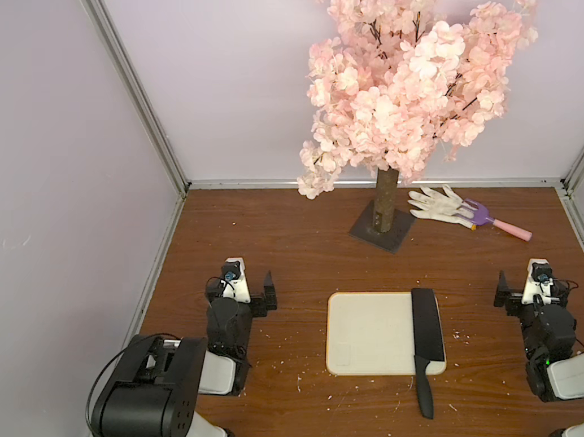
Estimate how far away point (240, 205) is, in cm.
121.3
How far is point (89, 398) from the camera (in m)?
0.45
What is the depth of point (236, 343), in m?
0.73
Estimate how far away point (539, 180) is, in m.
1.27
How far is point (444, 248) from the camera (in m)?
1.09
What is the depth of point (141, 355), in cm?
50.2
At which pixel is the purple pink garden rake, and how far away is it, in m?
(482, 216), 1.136 m
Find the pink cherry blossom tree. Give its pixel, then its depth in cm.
(395, 84), 61.7 cm
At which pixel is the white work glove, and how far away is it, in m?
(426, 202), 1.187 m
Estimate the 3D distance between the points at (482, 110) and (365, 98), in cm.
23.9
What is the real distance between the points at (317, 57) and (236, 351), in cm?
51.4
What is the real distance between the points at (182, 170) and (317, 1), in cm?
73.7
